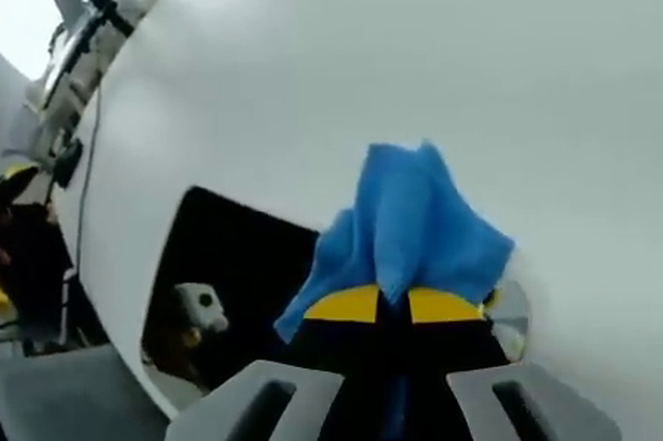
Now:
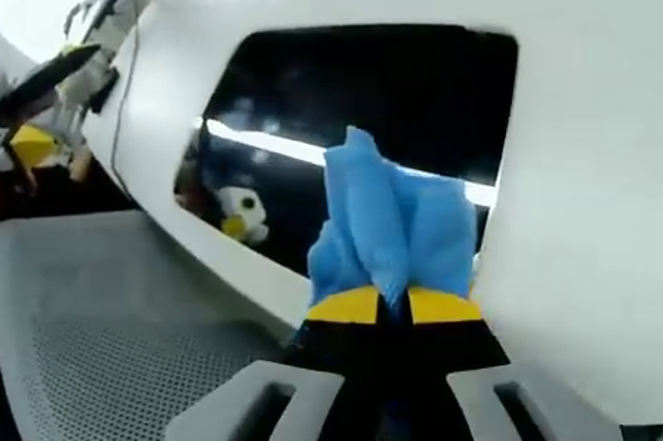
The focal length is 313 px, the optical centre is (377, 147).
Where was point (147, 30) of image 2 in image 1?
[108, 100]
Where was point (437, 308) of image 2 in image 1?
on the gripper
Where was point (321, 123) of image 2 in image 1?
hidden
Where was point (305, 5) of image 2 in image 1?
[256, 158]
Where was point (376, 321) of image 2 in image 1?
on the gripper
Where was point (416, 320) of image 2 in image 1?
on the gripper
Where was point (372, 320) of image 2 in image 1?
on the gripper
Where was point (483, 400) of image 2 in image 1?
on the gripper
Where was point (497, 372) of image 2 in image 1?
on the gripper
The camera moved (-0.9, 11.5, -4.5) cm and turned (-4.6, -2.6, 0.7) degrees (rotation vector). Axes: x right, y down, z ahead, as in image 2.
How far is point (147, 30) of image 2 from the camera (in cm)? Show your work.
Same point in image 1: (108, 100)
Lens distortion: too large to triangulate
Estimated depth ~ 44.2 cm
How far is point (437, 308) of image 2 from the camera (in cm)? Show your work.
Same point in image 1: it moves with the camera, so can't triangulate
Estimated depth ~ 8.8 cm
